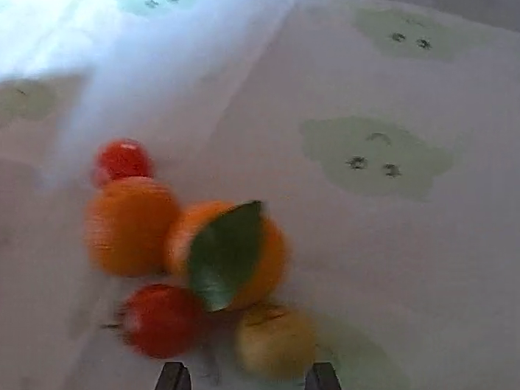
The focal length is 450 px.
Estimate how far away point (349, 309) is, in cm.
16.4
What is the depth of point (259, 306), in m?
0.15
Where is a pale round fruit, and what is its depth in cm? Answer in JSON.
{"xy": [275, 339], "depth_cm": 14.2}
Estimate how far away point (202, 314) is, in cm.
15.7
